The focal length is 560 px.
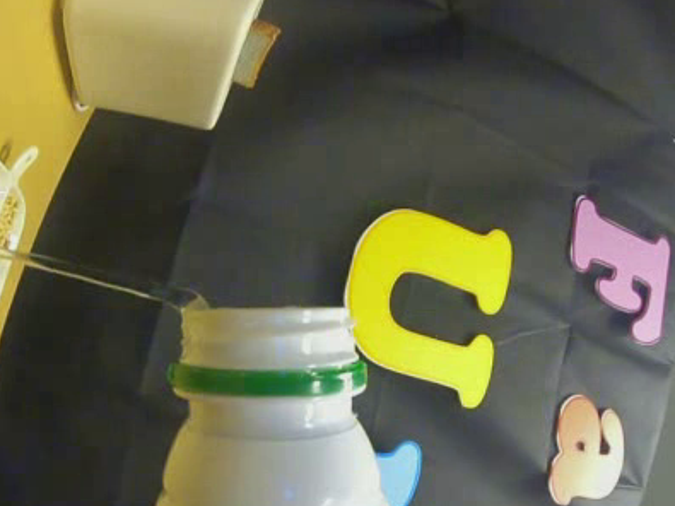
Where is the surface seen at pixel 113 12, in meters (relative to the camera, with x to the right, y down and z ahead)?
(-0.172, -0.239, 0.399)

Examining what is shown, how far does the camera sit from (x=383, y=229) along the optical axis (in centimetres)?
87.4

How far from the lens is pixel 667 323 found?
112.7 centimetres

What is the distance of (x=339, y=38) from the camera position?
0.950 metres

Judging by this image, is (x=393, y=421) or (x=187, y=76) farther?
(x=393, y=421)

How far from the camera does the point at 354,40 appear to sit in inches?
37.90

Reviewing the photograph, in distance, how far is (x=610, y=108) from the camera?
1175 mm

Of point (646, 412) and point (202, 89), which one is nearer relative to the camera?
point (202, 89)

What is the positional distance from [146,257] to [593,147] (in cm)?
96.7

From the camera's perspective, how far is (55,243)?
67.6 centimetres

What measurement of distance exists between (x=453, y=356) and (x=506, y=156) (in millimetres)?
456

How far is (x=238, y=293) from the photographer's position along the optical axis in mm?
753

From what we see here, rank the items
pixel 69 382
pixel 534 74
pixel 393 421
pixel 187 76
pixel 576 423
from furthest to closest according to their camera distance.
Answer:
pixel 534 74, pixel 576 423, pixel 393 421, pixel 69 382, pixel 187 76

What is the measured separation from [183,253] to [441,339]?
0.421m

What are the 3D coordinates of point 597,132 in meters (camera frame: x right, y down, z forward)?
(0.586, -0.342, 1.164)

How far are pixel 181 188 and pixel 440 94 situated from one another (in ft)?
1.721

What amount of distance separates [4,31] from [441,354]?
76.2cm

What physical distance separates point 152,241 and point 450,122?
58.3 cm

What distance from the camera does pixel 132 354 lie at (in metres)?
0.674

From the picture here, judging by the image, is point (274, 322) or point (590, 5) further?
point (590, 5)

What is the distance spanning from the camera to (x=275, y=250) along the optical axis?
793 mm

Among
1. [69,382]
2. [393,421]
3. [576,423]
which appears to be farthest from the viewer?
[576,423]

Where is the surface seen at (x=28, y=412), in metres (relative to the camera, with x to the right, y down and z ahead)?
(-0.390, 0.215, 0.600)
